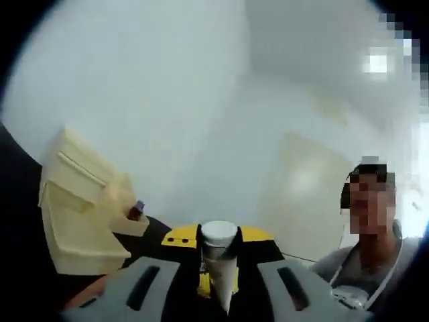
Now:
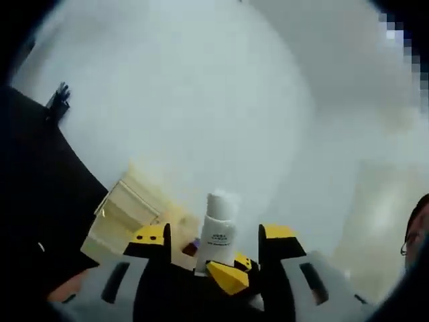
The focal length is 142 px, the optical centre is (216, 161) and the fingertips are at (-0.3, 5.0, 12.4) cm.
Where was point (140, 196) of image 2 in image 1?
[84, 168]
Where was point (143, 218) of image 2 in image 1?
[90, 192]
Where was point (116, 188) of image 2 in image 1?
[58, 163]
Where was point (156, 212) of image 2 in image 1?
[102, 181]
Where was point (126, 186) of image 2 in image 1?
[68, 159]
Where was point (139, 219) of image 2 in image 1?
[86, 194]
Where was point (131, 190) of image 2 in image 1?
[74, 163]
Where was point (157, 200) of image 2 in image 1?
[103, 166]
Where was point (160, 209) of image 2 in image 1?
[106, 177]
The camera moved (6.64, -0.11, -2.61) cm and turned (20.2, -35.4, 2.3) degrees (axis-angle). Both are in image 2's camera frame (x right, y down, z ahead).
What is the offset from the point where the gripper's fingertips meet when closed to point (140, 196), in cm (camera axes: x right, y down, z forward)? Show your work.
Same point in image 1: (84, 168)
Lens distortion: too large to triangulate
Estimated depth ≈ 28.0 cm
Right of the camera ≈ -17.2 cm
Down from the camera ≈ 7.9 cm
Offset = (right, down, depth) - fingertips = (-17.2, 7.9, 28.0) - (-0.3, 5.0, 12.4) = (-16.9, 2.9, 15.6) cm
If I closed now, would that point be between the fingertips? no
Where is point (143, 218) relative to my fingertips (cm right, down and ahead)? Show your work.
Same point in image 1: (90, 192)
Lens distortion: too large to triangulate
Estimated depth ≈ 28.5 cm
Right of the camera ≈ -17.5 cm
Down from the camera ≈ 13.4 cm
Offset = (right, down, depth) - fingertips = (-17.5, 13.4, 28.5) - (-0.3, 5.0, 12.4) = (-17.2, 8.4, 16.1) cm
If I closed now, would that point be between the fingertips? no
